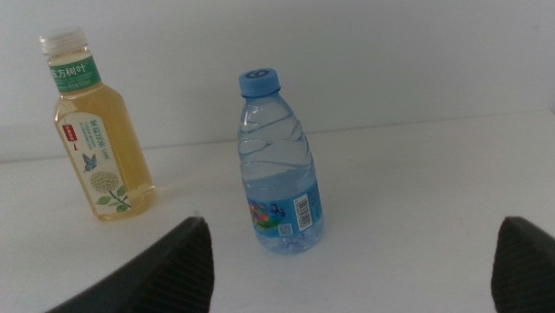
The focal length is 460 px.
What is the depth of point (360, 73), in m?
0.622
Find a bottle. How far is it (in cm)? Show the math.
Position in the image: (93, 118)
Edge pixels: (59, 30), (126, 216)
Apparent size = √((126 − 59)² + (216 − 30)²) = 198 px
True size ≈ 20.5 cm
Distance from the camera = focal length × true size / apparent size = 460 × 20.5 / 198 = 47.6 cm
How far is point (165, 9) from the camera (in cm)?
61.0
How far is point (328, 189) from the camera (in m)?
0.508
